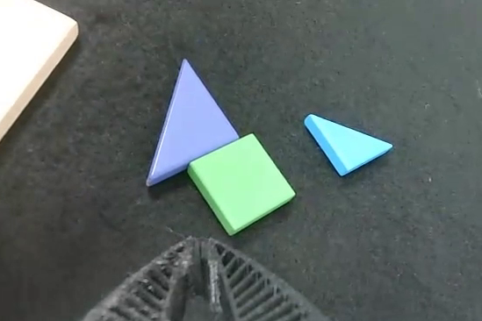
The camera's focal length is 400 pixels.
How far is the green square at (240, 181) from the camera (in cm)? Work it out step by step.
Actual span ≈ 3.5 cm
Edge pixels: (219, 149), (263, 215)
Apparent span = sqrt((263 - 219)^2 + (215 - 149)^2) = 79 px
Depth = focal length * actual span / apparent span = 400 * 3.5 / 79 = 17.7 cm
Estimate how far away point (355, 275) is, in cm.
18.1
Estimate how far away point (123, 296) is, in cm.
10.4
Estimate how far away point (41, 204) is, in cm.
15.5
